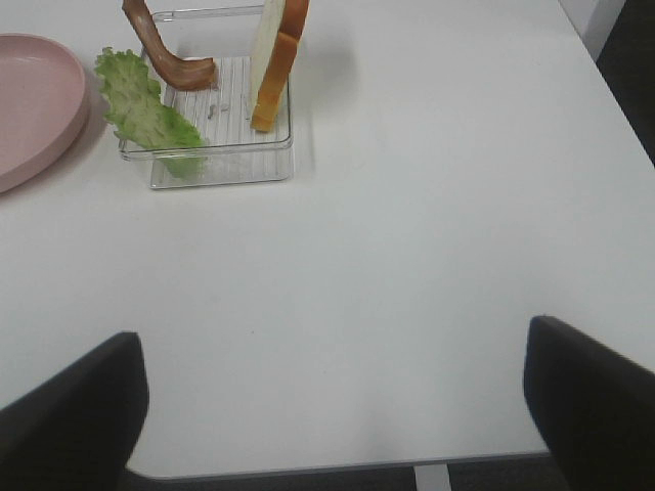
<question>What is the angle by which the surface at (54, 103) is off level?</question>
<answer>8°</answer>
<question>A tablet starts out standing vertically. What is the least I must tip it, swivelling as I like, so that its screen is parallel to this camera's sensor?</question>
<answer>57°</answer>
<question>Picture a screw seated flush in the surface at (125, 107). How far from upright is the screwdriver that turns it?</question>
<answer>68°</answer>
